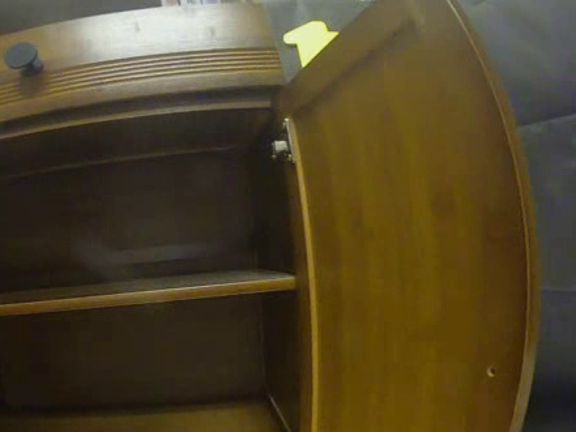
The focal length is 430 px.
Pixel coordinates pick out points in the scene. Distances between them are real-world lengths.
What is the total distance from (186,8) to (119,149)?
0.865 ft

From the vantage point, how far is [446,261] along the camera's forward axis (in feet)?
0.756

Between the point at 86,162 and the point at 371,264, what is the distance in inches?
20.99

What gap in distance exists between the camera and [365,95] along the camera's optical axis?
0.987 feet

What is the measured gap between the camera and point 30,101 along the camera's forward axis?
0.387 metres

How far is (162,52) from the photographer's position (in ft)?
1.426

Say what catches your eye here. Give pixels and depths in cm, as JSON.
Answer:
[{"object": "bare shelf", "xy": [89, 296], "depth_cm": 36.5}, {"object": "wooden shoe cabinet", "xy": [89, 81], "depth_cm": 40.6}, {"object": "round black knob", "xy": [24, 58], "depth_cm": 35.9}]

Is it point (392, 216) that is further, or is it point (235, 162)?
point (235, 162)

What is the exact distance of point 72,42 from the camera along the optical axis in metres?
0.414

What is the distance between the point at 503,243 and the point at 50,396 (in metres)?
0.833

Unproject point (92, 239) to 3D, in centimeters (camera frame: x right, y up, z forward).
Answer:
(-35.5, -4.1, 70.5)

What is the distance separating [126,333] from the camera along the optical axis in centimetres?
71.7

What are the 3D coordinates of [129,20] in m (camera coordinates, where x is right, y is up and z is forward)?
(-0.163, 0.280, 0.437)

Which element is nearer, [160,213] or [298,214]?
[298,214]

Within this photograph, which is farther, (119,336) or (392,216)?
(119,336)

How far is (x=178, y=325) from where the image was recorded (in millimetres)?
745

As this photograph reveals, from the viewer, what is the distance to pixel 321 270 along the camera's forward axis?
403 mm

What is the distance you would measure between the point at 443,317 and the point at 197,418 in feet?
1.861
